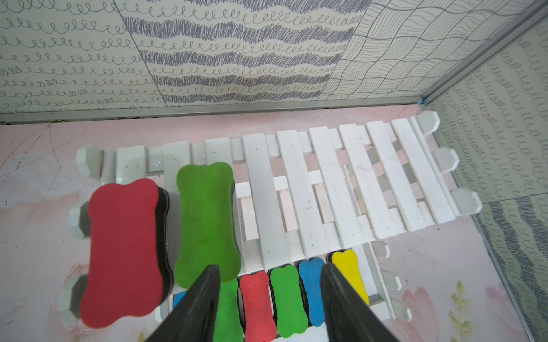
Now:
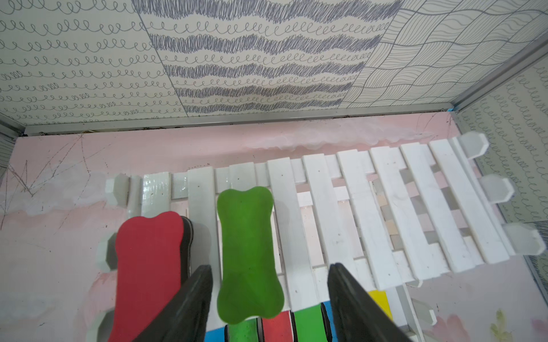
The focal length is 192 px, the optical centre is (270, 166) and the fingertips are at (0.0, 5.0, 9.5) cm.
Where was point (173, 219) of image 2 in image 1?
[148, 185]
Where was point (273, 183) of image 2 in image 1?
[248, 157]
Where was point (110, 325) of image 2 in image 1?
[84, 286]
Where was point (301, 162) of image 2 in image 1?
[275, 138]
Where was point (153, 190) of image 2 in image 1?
[128, 163]
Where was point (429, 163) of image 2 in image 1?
[391, 139]
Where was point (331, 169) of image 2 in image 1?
[302, 143]
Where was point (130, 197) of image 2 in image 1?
[103, 170]
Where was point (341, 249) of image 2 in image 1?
[311, 214]
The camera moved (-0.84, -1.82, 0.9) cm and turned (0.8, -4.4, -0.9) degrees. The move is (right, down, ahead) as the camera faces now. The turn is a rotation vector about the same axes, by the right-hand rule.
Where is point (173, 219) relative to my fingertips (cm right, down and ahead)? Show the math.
In image 1: (148, 185)
Lens distortion: small
With the camera's turn undone = (148, 185) rotated by (-0.8, 4.4, 0.9) degrees = (167, 185)
Shift in y = 185 − 219 = -34 px
Pixels from centre = 185 − 166 = 19 px
Depth = (focal length × move down − pixels from centre × move ahead) / shift = (192 × (-1.82) − 19 × 0.9) / (-34) = (-349.44 − 17.1) / (-34) = -366.54 / (-34) = 10.8 cm
Right of the camera ≈ -5.5 cm
Down from the camera ≈ 2.8 cm
From the fingertips = (right, down, depth) − fingertips = (-5.5, 2.8, 10.8) − (0.0, 5.0, 9.5) = (-5.5, -2.2, 1.3) cm
If I closed now, would that point be between the fingertips? no
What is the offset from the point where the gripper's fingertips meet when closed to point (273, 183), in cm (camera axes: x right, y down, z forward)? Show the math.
In image 1: (248, 157)
Lens distortion: small
With the camera's turn undone = (248, 157) rotated by (-0.8, 4.4, 0.9) degrees = (263, 160)
Shift in y = 160 − 183 = -23 px
Pixels from centre = 160 − 166 = -6 px
Depth = (focal length × move down − pixels from centre × move ahead) / shift = (192 × (-1.82) − (-6) × 0.9) / (-23) = (-349.44 − (-5.4)) / (-23) = -344.04 / (-23) = 15.0 cm
Right of the camera = (x − centre x) × depth / focal length = (273 − 270) × 15.0 / 192 = 0.2 cm
Down from the camera = (y − centre y) × depth / focal length = (183 − 166) × 15.0 / 192 = 1.3 cm
From the fingertips = (right, down, depth) − fingertips = (0.2, 1.3, 15.0) − (0.0, 5.0, 9.5) = (0.2, -3.7, 5.5) cm
If I closed now, would that point be between the fingertips? no
